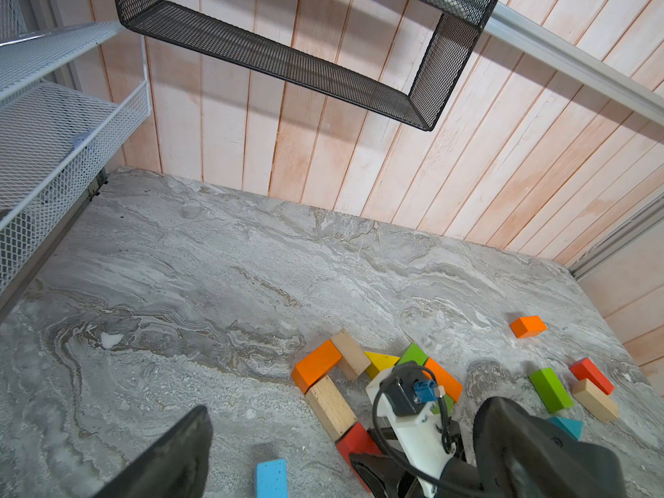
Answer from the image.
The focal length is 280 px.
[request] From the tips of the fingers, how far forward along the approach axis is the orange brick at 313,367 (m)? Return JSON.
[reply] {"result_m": 0.186}
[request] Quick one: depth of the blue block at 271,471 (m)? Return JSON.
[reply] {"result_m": 0.270}
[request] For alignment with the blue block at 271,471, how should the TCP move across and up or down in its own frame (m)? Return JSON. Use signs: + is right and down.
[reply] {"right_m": -0.075, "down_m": 0.209}
